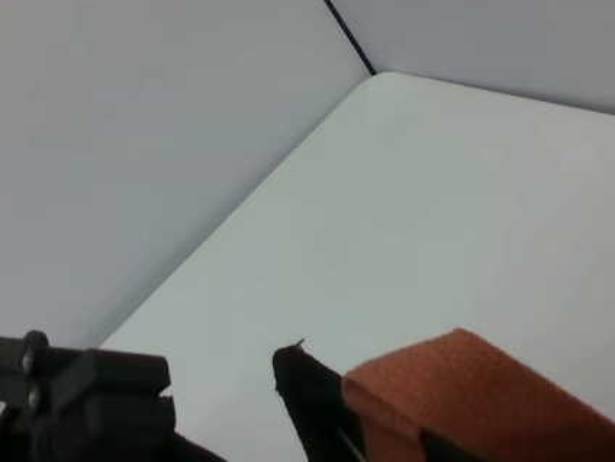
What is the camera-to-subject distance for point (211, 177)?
2.374 ft

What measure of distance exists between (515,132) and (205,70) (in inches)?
9.93

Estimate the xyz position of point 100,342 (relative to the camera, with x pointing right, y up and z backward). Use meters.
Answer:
(-0.168, -0.090, -0.713)

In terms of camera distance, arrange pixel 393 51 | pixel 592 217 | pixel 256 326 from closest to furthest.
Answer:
pixel 592 217 → pixel 256 326 → pixel 393 51

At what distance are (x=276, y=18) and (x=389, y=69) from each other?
0.10 metres

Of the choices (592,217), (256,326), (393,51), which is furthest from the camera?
(393,51)

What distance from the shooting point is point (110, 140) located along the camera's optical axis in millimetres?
668

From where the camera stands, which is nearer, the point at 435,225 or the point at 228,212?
the point at 435,225

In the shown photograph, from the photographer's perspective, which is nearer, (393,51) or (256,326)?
(256,326)

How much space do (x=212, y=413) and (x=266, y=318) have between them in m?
0.07

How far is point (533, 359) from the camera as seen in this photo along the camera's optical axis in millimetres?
451

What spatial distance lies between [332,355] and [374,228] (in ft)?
0.34

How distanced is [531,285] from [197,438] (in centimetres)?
22.9

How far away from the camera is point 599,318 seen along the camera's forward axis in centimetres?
44.6

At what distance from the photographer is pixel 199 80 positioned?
2.271ft

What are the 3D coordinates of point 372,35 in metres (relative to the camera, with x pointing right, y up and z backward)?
(0.052, 0.156, -0.703)

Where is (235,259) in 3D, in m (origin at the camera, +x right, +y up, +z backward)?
(-0.055, -0.022, -0.668)

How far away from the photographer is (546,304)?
470 millimetres

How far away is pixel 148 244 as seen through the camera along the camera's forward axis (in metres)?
0.71

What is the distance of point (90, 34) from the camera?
0.64 metres

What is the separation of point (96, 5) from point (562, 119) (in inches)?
13.16

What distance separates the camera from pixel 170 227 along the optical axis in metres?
0.72

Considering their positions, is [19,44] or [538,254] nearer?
[538,254]
